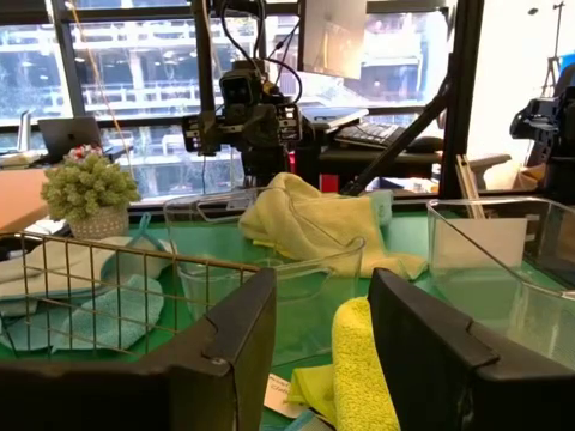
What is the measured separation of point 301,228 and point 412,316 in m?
0.479

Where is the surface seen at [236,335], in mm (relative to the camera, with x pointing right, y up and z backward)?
(-9, -21, -67)

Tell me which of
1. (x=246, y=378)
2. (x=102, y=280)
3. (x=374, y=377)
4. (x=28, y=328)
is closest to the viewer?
(x=246, y=378)

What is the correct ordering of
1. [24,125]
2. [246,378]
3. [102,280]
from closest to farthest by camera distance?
[246,378]
[102,280]
[24,125]

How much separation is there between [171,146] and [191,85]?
52.6 cm

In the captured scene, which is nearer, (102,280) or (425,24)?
(102,280)

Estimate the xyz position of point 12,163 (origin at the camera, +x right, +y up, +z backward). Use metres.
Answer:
(-1.386, 0.263, -1.901)

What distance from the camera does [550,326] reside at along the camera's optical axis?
0.989ft

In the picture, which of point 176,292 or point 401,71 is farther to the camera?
point 401,71

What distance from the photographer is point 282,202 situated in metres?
0.552

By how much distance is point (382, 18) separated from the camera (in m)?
3.079

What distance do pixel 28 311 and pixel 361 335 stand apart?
1.136ft

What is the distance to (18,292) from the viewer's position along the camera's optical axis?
0.403 m

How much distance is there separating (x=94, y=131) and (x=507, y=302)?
7.539ft

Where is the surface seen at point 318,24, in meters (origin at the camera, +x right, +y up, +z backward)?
(0.075, 0.475, -0.967)

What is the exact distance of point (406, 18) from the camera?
3098mm

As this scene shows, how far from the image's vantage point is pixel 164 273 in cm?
52.2

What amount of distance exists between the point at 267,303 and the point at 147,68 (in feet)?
11.243

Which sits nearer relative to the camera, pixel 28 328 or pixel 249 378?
pixel 249 378

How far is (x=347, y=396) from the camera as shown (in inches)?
9.92

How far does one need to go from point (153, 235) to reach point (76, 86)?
299.8 centimetres

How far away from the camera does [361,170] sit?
103.6cm

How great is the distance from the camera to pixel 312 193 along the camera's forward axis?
0.627 meters
